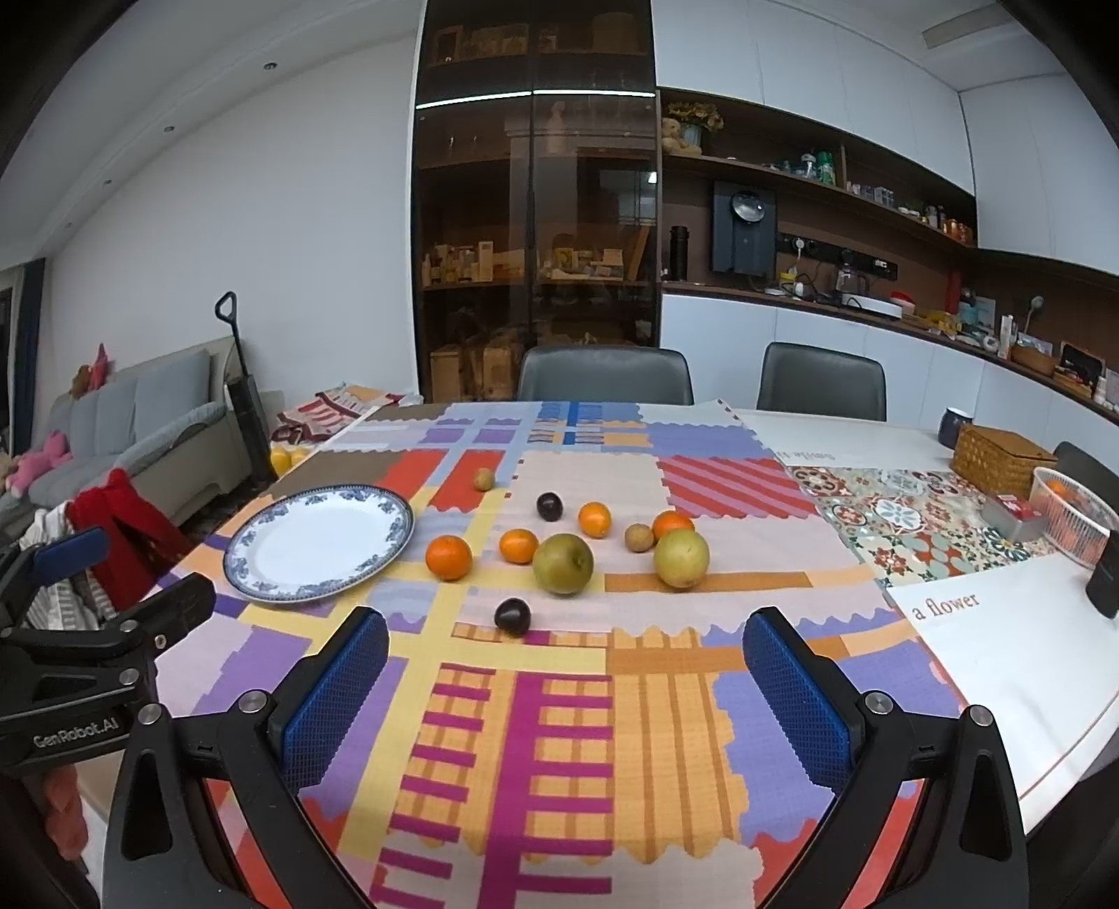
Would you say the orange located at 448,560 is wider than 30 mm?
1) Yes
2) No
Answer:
1
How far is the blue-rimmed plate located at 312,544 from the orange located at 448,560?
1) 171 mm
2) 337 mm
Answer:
1
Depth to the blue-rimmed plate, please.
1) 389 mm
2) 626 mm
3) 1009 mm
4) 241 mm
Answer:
1
